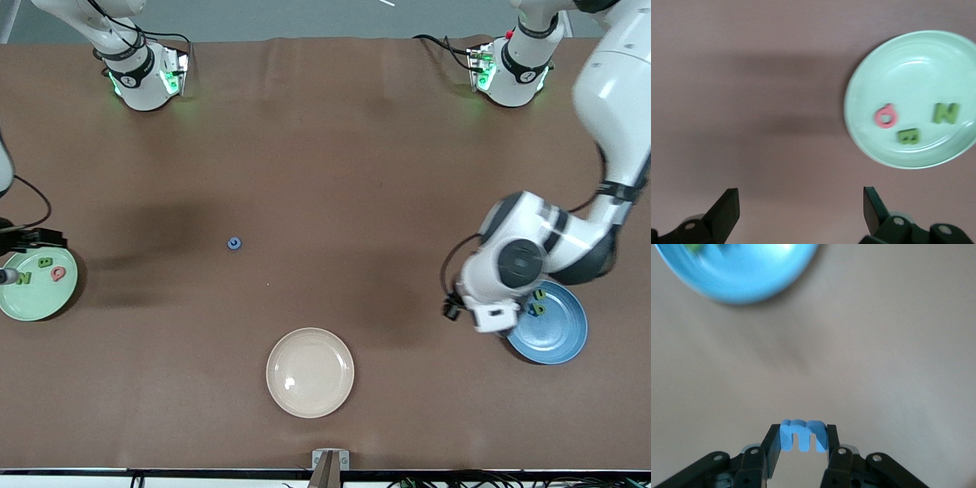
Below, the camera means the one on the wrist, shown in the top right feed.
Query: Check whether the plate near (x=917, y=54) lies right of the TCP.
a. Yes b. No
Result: a
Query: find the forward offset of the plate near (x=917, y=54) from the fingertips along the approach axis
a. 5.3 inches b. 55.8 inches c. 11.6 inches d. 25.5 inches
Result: a
